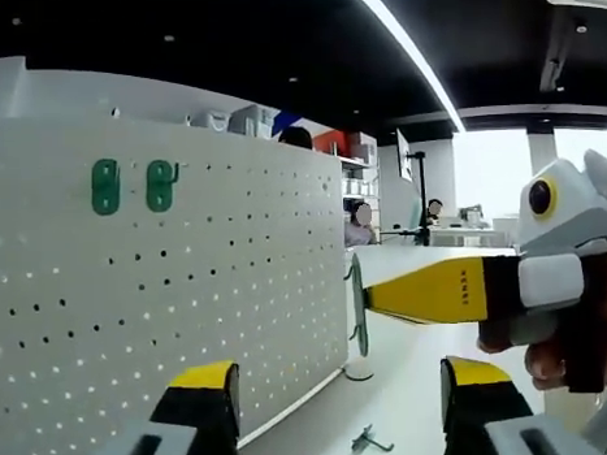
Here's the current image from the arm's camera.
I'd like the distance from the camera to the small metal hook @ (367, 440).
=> 25.8 cm.
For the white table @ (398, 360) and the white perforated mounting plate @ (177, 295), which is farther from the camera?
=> The white table.
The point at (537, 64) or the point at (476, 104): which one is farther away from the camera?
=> The point at (476, 104).
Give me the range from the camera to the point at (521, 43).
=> 192.0 cm.
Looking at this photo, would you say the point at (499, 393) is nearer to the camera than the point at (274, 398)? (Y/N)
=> Y.
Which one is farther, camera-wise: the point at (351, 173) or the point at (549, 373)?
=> The point at (351, 173).
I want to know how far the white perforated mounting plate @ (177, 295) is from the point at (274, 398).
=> 20.3 cm.
